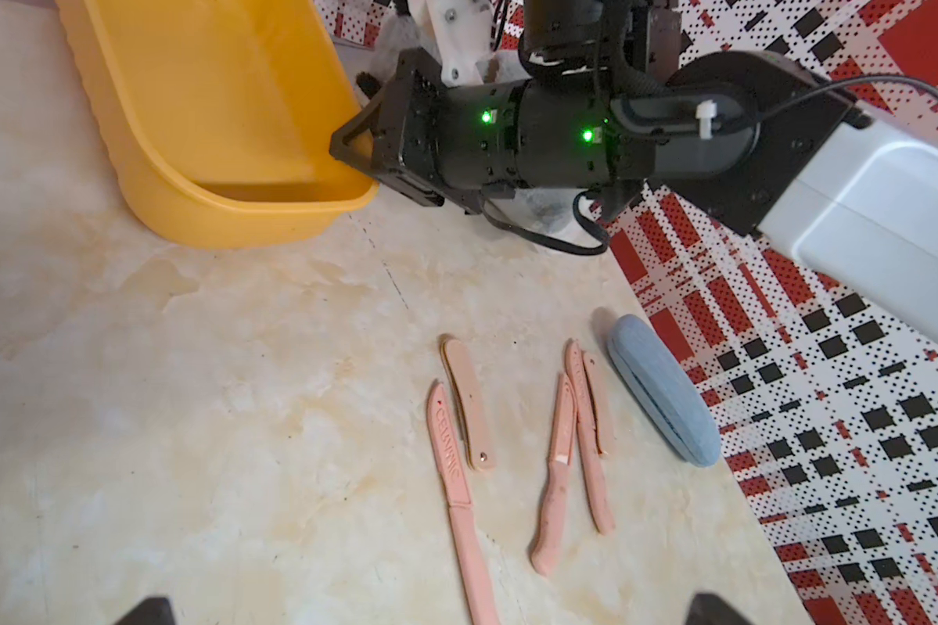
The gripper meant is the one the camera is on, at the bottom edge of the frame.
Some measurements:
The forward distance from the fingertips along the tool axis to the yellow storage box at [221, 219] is 22.4 cm.
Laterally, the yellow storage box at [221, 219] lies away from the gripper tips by 11.3 cm left.
